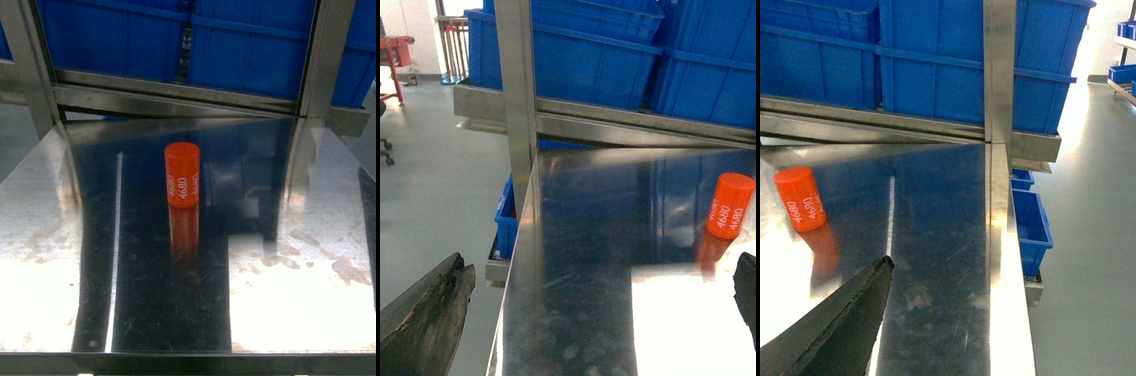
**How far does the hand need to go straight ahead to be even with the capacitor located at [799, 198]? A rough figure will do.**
About 11 inches.

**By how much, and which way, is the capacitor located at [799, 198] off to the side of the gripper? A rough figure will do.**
It's 11 inches to the left.

